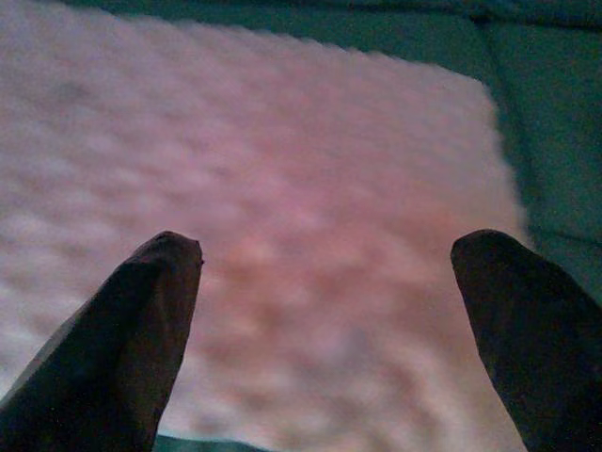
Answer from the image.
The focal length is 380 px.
### From where this photo was taken, how far away is pixel (585, 399)? Report lengths in centimetres.
Approximately 5.9 centimeters.

### Calculate the distance from pixel (585, 399) to pixel (166, 251). Report lengths in centimetres.
Approximately 7.9 centimeters.

### Could you check if pixel (51, 355) is closer to the camera than 14 centimeters? Reply YES or NO.
YES.

### is pixel (166, 251) behind pixel (593, 337) depth-wise
Reply YES or NO.
YES.

### Give me the depth of pixel (179, 263). Report lengths in centimetres.
Approximately 8.3 centimeters.

### Give the depth of pixel (147, 375) relative to the camera. Report lengths in centimetres.
Approximately 6.8 centimeters.

### What distance separates pixel (497, 236) from the camera? Report lengths in centimetres.
Approximately 9.1 centimeters.

